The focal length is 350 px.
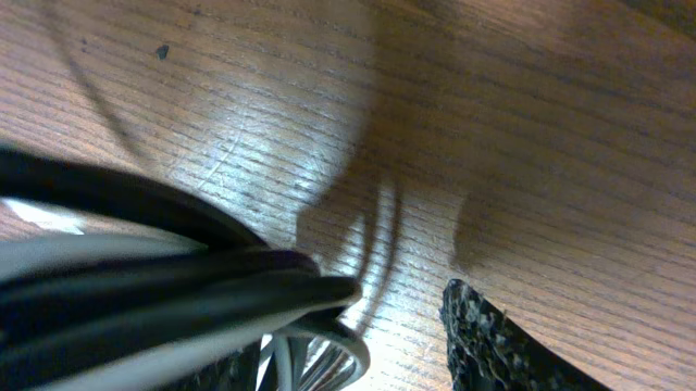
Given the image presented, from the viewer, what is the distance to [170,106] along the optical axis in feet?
0.347

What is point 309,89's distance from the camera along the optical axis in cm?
9.8

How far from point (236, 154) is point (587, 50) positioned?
3.84 inches

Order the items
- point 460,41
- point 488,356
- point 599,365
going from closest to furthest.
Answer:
point 488,356 < point 460,41 < point 599,365

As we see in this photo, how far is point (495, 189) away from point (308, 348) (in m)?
0.078

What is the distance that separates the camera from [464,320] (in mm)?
77

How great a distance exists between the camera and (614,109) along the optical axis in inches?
3.46

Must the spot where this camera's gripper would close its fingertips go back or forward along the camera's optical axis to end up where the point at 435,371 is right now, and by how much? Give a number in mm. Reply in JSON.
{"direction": "forward", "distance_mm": 25}

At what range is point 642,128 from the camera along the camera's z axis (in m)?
0.088

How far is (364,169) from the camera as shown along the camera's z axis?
0.103 m

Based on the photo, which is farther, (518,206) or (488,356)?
(518,206)

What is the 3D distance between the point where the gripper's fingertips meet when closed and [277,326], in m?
0.018

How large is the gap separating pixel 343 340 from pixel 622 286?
8.6cm

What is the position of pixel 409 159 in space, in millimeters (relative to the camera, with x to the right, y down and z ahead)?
(18, -10, 100)

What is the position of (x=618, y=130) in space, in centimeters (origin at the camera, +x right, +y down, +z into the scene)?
(7.0, -1.6, 8.9)

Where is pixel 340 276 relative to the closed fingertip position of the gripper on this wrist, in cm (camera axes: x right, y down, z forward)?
(-0.1, -0.9, 1.8)

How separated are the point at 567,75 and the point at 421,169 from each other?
0.141 ft

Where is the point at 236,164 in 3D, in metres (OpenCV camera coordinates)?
(-0.033, -0.009, 0.108)

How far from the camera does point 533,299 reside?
107mm

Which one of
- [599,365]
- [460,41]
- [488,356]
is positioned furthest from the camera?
[599,365]

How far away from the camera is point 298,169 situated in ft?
0.346

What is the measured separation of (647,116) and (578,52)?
2.4 centimetres

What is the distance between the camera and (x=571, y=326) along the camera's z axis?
0.108 m

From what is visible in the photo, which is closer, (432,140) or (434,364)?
(432,140)

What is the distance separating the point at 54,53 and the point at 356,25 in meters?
0.092

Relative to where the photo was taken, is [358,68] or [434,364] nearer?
[358,68]

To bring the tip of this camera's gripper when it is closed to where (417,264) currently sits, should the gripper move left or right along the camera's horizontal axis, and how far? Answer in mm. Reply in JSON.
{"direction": "right", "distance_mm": 22}
